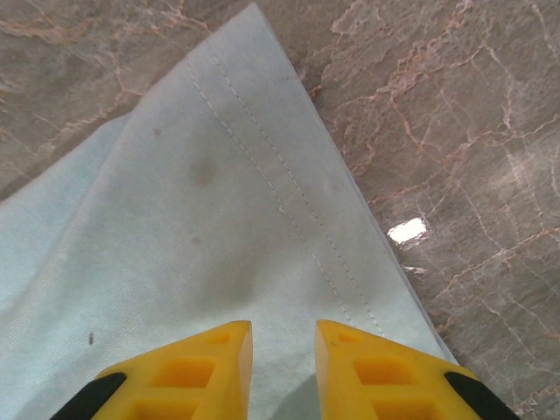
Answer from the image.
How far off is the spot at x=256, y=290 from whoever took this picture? 11.2 centimeters
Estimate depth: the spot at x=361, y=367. 7.0 centimeters
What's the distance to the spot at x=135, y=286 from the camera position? 10.8 centimeters
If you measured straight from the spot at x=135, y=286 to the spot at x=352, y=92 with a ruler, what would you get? 8.9 centimeters
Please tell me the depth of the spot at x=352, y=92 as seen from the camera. 9.8 centimeters
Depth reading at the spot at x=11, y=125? 9.7 centimeters
